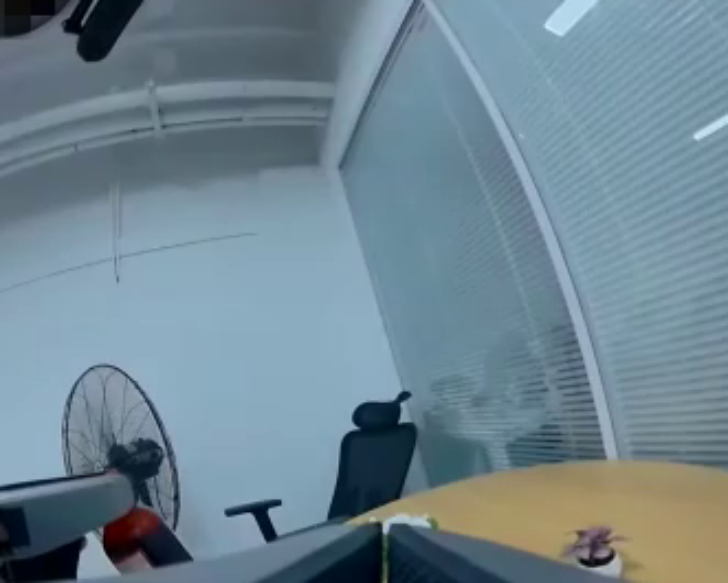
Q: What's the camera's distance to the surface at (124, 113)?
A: 1.56 m
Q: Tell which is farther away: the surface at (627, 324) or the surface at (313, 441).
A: the surface at (313, 441)
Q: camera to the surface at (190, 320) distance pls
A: 1.70 m
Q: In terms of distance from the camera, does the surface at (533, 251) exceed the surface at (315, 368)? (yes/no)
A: no
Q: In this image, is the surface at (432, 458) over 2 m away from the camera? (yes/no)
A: no
